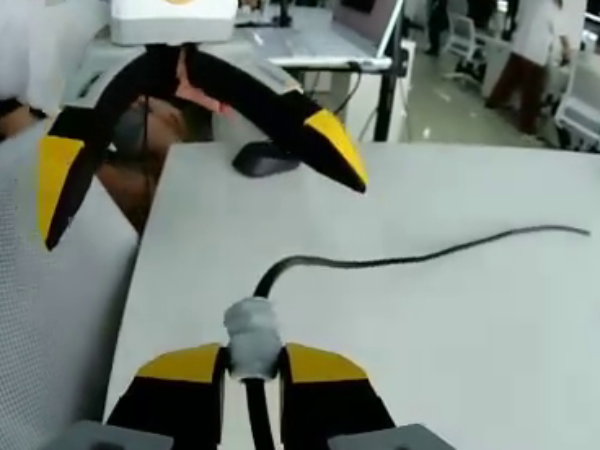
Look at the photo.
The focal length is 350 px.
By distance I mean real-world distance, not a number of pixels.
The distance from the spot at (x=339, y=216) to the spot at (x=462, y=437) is 11.3 in.
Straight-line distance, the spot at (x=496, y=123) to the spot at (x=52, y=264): 140.7 in.
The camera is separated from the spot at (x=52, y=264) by 9.3 in.
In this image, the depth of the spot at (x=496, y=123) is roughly 114.6 in.
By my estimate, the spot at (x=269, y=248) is 14.4 in from the camera.
